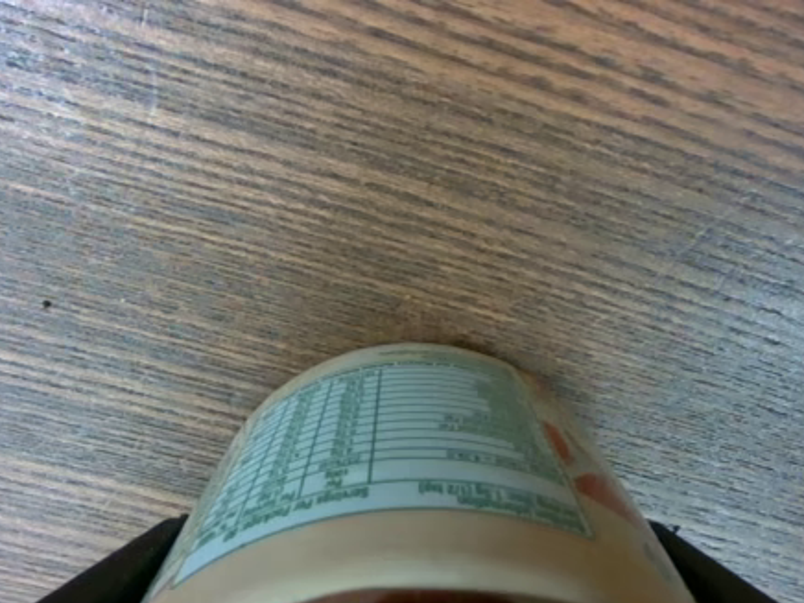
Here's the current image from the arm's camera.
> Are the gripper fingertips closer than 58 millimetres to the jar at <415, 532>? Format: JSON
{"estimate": true}
